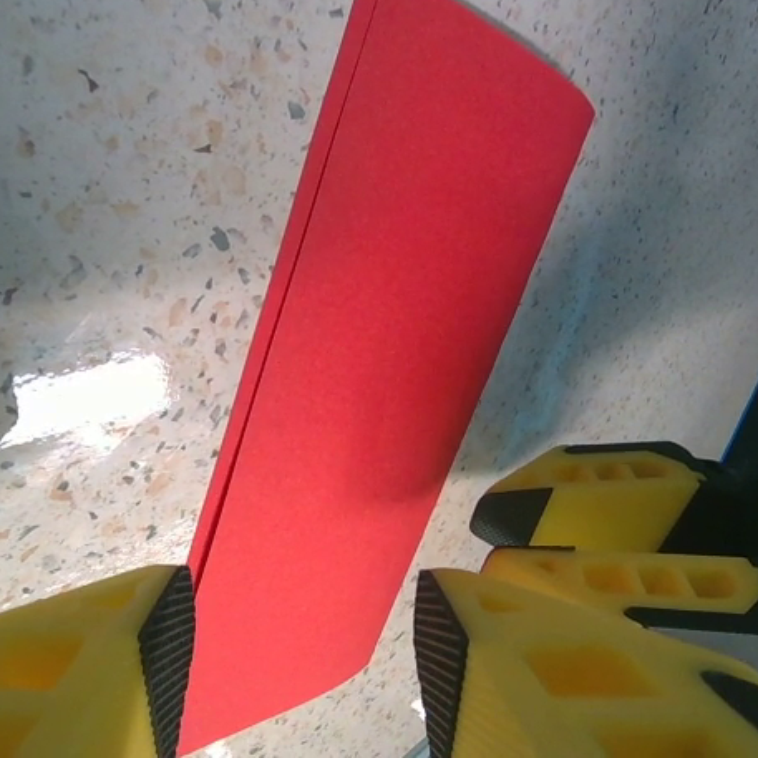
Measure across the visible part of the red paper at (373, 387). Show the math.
True size ≈ 19.8 cm
Edges: (276, 714), (484, 21)
Apparent size = √((484 − 276)² + (714 − 21)²) = 724 px
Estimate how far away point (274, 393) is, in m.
0.14
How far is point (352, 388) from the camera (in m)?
0.16
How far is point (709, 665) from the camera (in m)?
0.06
